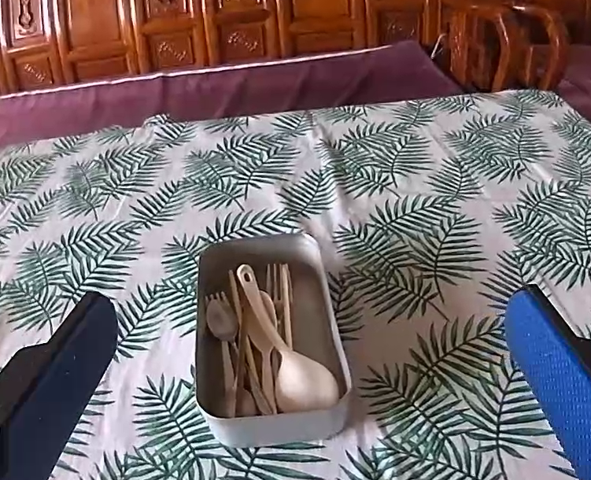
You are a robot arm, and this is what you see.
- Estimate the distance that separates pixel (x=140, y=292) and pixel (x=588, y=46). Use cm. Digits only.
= 154.5
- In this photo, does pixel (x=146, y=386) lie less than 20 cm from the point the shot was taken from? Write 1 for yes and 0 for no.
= 0
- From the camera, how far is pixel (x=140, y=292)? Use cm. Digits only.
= 52.4
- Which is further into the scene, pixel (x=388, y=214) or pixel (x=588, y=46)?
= pixel (x=588, y=46)
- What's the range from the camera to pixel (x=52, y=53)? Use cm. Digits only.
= 132.0
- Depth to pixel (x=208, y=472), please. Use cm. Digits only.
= 36.4
